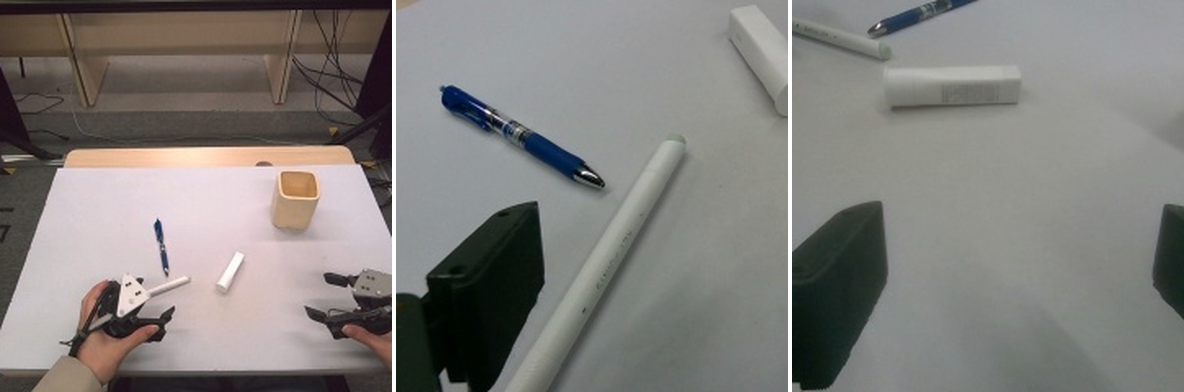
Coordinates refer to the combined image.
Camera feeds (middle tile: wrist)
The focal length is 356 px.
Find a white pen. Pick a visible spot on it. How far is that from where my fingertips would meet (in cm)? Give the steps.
Where the fingertips would meet: pixel (675, 220), depth ≈ 11.4 cm
White pen: pixel (605, 262), depth ≈ 14.9 cm
Ahead = object depth − fingertip depth = 14.9 − 11.4 = 3.5 cm
Right of the fingertips ≈ -2.6 cm
Down from the fingertips ≈ 2.0 cm
Distance = √(ahead² + right² + down²) = √(3.5² + (-2.6)² + 2.0²) = 4.8 cm
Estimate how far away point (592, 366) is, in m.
0.133
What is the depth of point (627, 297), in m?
0.148
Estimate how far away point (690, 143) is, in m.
0.196
